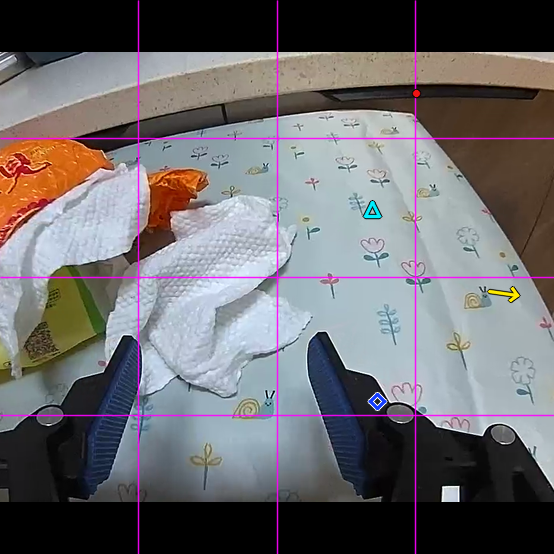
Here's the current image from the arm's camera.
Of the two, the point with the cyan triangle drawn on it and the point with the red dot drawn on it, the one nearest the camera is the point with the cyan triangle drawn on it.
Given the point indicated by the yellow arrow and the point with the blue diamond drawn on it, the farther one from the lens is the point indicated by the yellow arrow.
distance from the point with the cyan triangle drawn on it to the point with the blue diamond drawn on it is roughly 7.2 inches
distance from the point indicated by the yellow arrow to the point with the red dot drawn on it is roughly 10.3 inches
